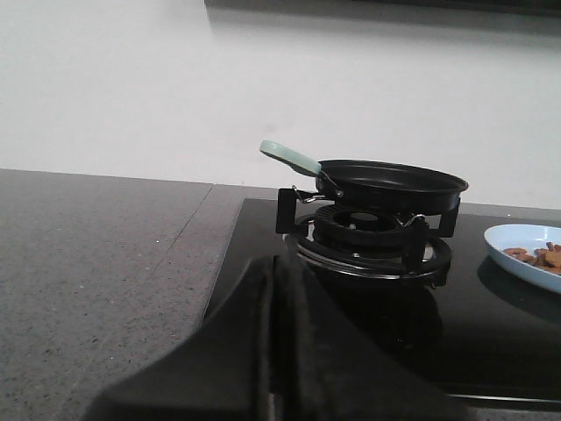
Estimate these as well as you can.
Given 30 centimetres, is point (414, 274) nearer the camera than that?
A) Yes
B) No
B
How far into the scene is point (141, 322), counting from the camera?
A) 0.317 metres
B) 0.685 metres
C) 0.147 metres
A
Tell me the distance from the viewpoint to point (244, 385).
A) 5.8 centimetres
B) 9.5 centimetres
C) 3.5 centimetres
A
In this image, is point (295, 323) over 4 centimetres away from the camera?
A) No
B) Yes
B
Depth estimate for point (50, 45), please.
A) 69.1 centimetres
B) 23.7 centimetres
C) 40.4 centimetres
A
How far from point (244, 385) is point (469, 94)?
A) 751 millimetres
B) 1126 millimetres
A
